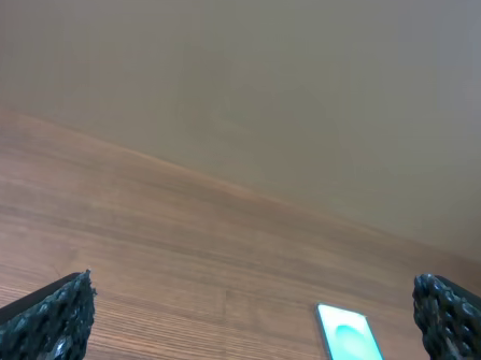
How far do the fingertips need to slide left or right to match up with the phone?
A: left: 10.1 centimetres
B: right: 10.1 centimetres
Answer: B
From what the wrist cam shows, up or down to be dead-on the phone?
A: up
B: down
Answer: B
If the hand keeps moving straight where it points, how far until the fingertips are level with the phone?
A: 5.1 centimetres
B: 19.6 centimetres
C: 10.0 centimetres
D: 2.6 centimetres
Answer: B
